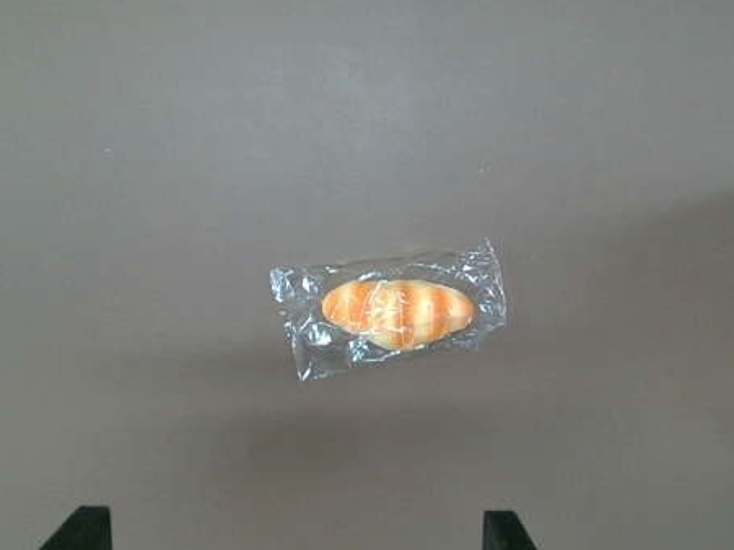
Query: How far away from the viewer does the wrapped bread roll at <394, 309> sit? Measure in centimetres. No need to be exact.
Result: About 56 centimetres
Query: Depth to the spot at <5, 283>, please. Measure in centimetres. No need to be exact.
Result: About 55 centimetres
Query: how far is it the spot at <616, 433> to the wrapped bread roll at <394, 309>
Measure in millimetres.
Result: About 242 millimetres
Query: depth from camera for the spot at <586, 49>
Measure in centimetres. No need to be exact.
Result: About 55 centimetres
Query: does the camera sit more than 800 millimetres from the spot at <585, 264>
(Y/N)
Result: N
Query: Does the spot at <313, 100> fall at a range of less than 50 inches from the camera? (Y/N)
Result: Y
